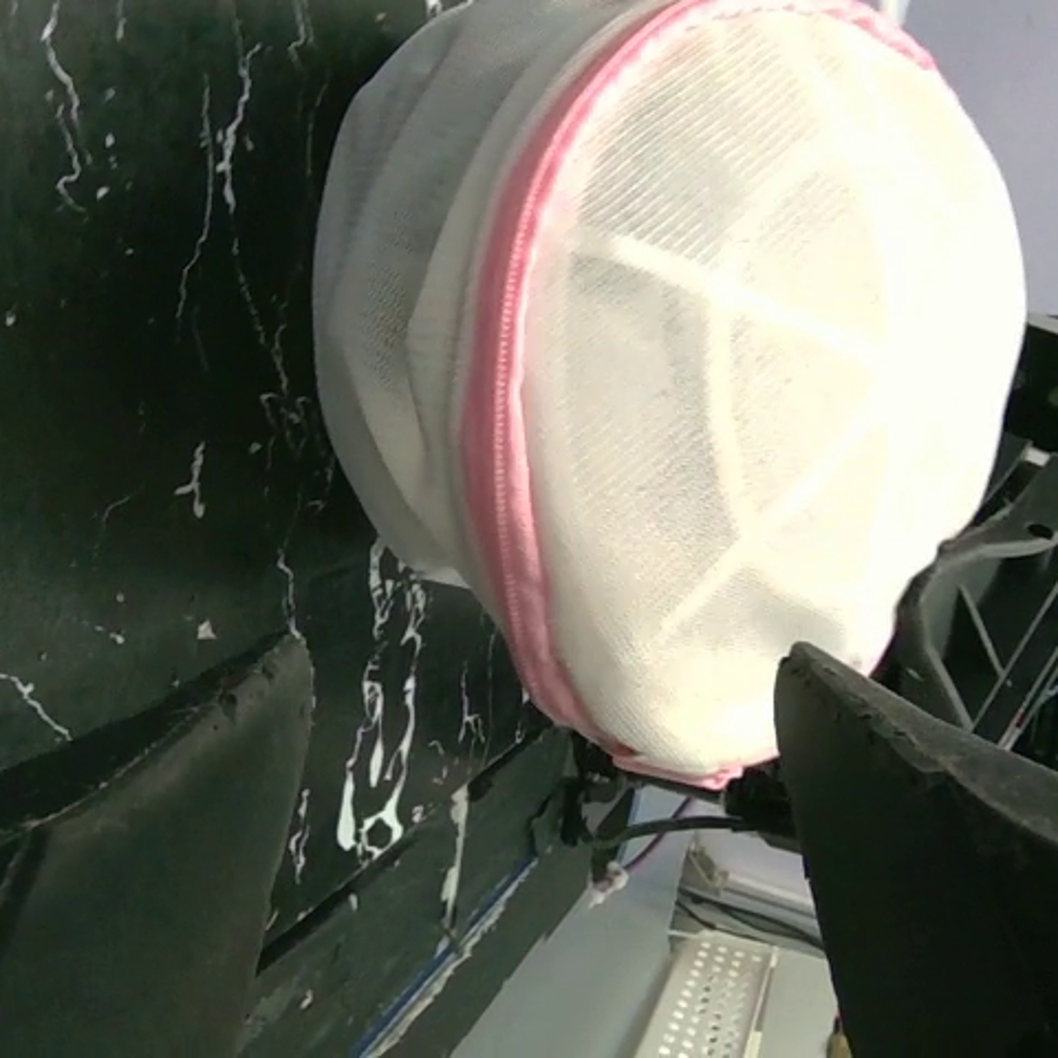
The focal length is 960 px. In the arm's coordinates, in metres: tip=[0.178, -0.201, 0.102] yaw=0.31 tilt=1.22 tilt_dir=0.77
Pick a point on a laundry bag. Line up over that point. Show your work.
Laundry bag: at (671, 274)
Going straight down, the gripper lands at: (92, 550)
Gap right in the image ~ 0.038 m
Gap up in the image ~ 0.052 m
Image right, in the arm's axes = (cos(yaw), sin(yaw)) = (cos(0.31), sin(0.31)) = (0.952, 0.305)
Image up, in the arm's axes = (-sin(yaw), cos(yaw)) = (-0.305, 0.952)
Move = gap right * image right + gap up * image up = 0.038 * (0.952, 0.305) + 0.052 * (-0.305, 0.952) = (0.020, 0.061) m
New position = tip + move = (0.178, -0.201) + (0.020, 0.061) = (0.198, -0.140) m
Distance to move = sqrt(0.020**2 + 0.061**2) = 0.064 m
Lined up to begin with (within 0.02 m)? 0.064 >= 0.02, so no
